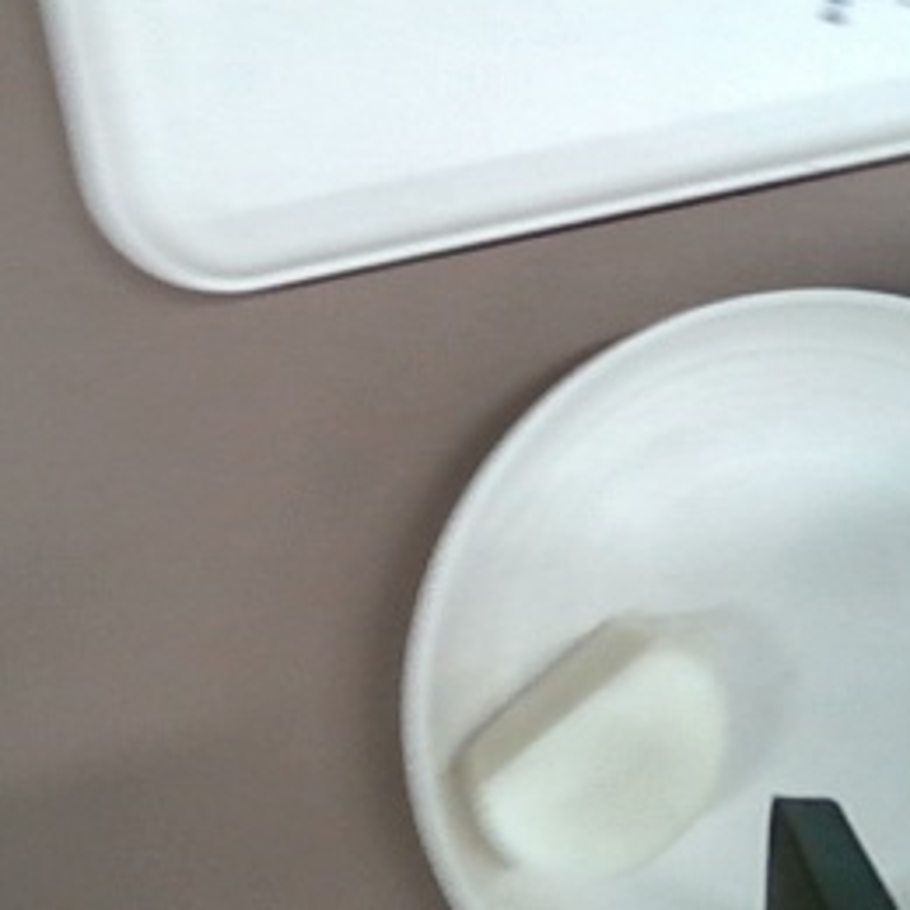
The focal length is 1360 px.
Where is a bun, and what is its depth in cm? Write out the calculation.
Position in the image: (603, 743)
Edge pixels: (497, 856), (711, 666)
Apparent size = √((711 − 497)² + (856 − 666)²) = 286 px
Physical size ≈ 6.7 cm
Depth = focal length × physical size ÷ apparent size = 1360 × 6.7 ÷ 286 = 31.9 cm
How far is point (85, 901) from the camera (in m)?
0.34
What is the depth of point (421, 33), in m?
0.34
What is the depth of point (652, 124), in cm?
34.2
